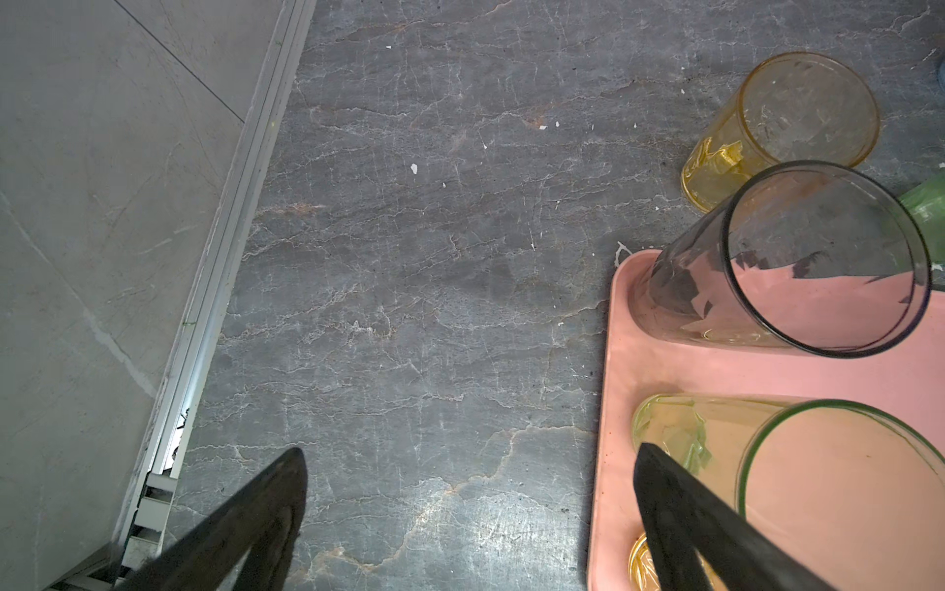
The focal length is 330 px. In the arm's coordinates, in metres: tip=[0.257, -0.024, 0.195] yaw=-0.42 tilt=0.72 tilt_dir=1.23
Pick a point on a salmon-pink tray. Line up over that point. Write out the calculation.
Salmon-pink tray: pixel (647, 364)
Going straight down, the gripper lands at: (485, 405)
Error right in the picture ≈ 0.133 m
Error up in the picture ≈ 0.030 m
Picture right, in the arm's axes = (cos(yaw), sin(yaw)) = (cos(-0.42), sin(-0.42)) = (0.913, -0.408)
Picture up, in the arm's axes = (-sin(yaw), cos(yaw)) = (0.408, 0.913)
Move = error right × picture right + error up × picture up = 0.133 × (0.913, -0.408) + 0.030 × (0.408, 0.913) = (0.134, -0.027) m
Goal = tip + move = (0.257, -0.024) + (0.134, -0.027) = (0.391, -0.051) m
Length of the move = √(0.134² + (-0.027)²) = 0.137 m
Lined up before moving (within 0.02 m)? 0.137 ≥ 0.02, so no
